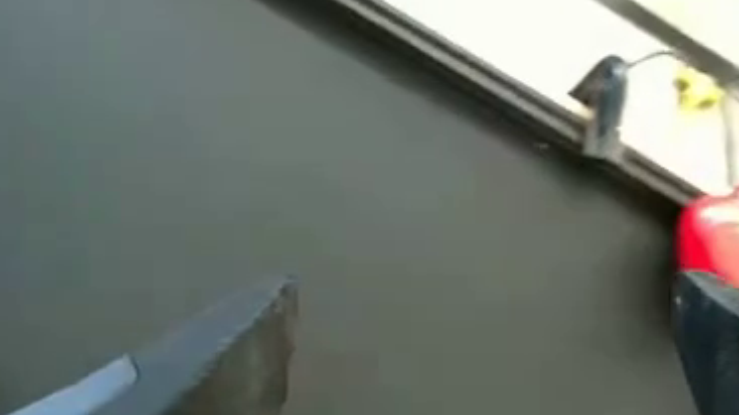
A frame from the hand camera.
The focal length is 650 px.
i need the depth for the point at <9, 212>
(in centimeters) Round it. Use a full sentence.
The camera is separated from the point at <9, 212> by 37 centimeters.

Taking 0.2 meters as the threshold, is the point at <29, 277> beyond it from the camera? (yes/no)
yes

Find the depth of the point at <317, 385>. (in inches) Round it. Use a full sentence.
The camera is separated from the point at <317, 385> by 14 inches.

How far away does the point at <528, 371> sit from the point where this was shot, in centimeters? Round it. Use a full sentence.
In this image, the depth of the point at <528, 371> is roughly 38 centimeters.

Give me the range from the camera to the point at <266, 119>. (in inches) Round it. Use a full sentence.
The camera is separated from the point at <266, 119> by 17 inches.

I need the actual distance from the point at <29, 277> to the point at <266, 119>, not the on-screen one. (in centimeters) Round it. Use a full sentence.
Between the point at <29, 277> and the point at <266, 119>, the distance is 16 centimeters.

